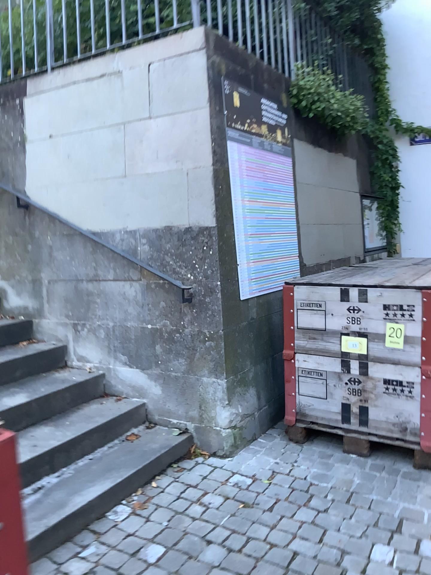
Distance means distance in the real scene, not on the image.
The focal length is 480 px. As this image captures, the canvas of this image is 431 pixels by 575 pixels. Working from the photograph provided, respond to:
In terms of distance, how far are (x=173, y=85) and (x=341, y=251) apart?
234 centimetres

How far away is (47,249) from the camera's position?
3.27 m

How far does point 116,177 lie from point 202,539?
2026 millimetres

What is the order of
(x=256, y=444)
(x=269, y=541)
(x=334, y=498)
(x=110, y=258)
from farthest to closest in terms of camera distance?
(x=110, y=258) → (x=256, y=444) → (x=334, y=498) → (x=269, y=541)

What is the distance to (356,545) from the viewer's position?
1906 millimetres

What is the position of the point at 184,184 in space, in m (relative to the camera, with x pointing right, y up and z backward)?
(-0.17, 0.55, -2.70)

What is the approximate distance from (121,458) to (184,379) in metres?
0.55

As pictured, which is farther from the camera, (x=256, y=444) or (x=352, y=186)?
(x=352, y=186)

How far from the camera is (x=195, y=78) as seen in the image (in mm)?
2635

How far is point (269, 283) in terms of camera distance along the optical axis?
120 inches

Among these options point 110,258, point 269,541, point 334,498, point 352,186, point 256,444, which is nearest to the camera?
point 269,541

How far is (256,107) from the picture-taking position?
3.03m

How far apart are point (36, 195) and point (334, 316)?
7.03 ft

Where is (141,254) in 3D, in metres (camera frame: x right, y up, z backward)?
(-0.44, 0.16, -2.87)

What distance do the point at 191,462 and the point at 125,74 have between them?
2.27 metres

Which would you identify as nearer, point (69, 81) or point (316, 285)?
point (316, 285)

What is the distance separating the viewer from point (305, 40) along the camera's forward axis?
4.20 m

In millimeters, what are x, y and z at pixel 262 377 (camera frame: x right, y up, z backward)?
(292, -583, -2912)

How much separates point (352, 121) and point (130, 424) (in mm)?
3045

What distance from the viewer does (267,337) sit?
2918mm

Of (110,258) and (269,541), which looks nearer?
(269,541)

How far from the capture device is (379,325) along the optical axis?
8.20ft

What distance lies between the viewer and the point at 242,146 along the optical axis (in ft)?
9.52
